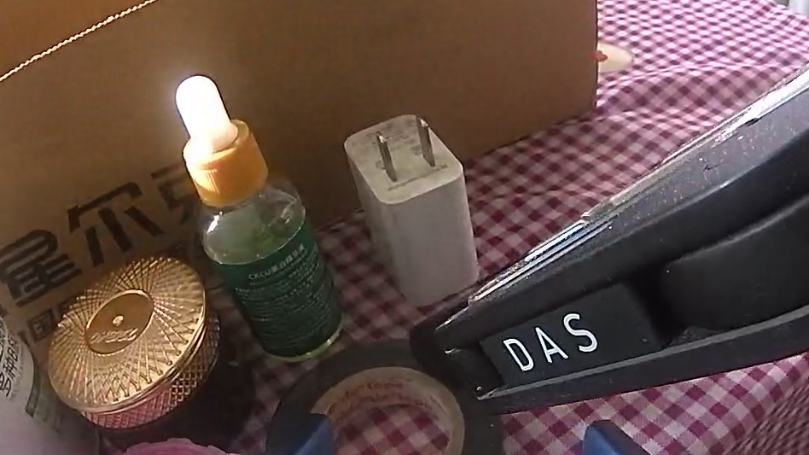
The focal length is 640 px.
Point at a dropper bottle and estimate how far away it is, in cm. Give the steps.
Location: (258, 239)
Edge pixels: (200, 236), (299, 198)
Apparent size = sqrt((299 - 200)**2 + (236 - 198)**2) = 106 px
Physical size ~ 2.9 cm
Distance = focal length * physical size / apparent size = 640 * 2.9 / 106 = 17.5 cm
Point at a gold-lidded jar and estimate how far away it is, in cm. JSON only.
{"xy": [140, 358], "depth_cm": 15.1}
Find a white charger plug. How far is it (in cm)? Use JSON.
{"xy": [410, 181], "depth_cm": 17.8}
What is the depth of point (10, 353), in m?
0.14
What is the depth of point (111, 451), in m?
0.18
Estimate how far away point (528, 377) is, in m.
0.09
